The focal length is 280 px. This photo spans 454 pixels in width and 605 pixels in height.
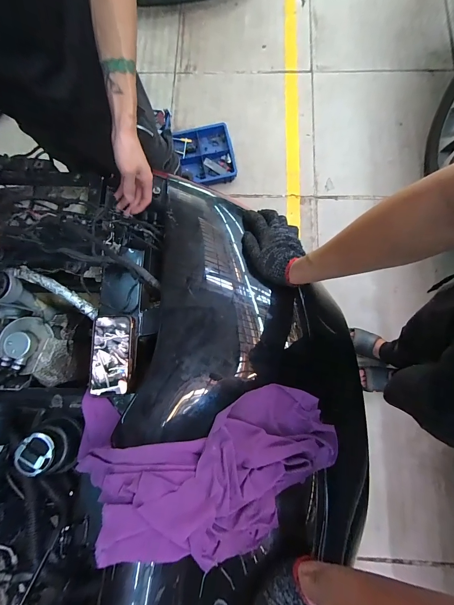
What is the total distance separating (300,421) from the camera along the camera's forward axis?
1.531ft

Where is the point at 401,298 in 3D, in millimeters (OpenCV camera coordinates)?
(717, -18, 1153)

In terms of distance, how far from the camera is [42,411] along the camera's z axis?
63.8 cm

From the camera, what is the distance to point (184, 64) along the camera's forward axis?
66.79 inches

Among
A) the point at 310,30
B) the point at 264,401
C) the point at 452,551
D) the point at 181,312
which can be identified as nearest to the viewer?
the point at 264,401

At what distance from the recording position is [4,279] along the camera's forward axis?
23.26 inches

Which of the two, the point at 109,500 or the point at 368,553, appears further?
the point at 368,553

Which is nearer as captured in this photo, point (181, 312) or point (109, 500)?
point (109, 500)

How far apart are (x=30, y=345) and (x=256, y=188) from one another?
1240 millimetres

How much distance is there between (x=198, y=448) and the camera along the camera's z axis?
42.7cm

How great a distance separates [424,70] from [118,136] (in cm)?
199.9

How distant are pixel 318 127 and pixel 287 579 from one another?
73.76 inches

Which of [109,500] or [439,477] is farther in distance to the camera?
[439,477]

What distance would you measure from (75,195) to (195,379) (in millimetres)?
556

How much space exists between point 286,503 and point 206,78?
207.9 centimetres

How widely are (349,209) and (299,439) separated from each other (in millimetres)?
1346

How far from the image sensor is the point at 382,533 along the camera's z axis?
1.180 meters

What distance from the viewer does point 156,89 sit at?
1.711m

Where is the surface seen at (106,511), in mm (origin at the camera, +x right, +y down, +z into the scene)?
(-154, 268, 360)

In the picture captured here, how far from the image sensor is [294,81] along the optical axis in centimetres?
164.3

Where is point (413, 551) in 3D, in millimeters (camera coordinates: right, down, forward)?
(760, 1011, 1143)

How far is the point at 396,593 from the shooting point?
31.5cm

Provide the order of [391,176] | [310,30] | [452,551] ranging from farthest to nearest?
[310,30]
[391,176]
[452,551]
